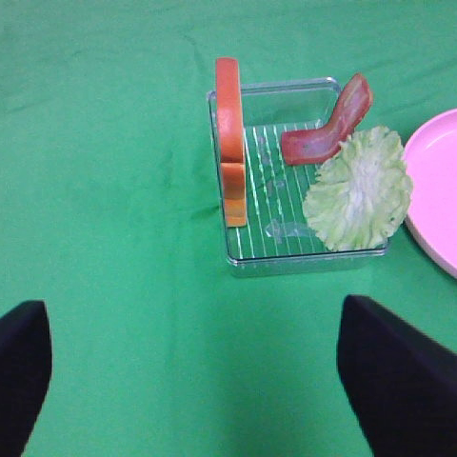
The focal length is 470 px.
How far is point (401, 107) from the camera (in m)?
0.520
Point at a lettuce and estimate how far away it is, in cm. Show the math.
Position in the image: (356, 205)
Edges: (322, 240), (402, 146)
Size in the image = √((402 − 322)² + (240 − 146)²) = 123 px
Physical size ≈ 10.8 cm
Distance from the camera = focal length × physical size / size in the image = 470 × 10.8 / 123 = 41.3 cm
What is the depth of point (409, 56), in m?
0.560
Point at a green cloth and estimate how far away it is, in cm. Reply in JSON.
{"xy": [62, 185], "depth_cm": 47.8}
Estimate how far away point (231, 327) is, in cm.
40.2
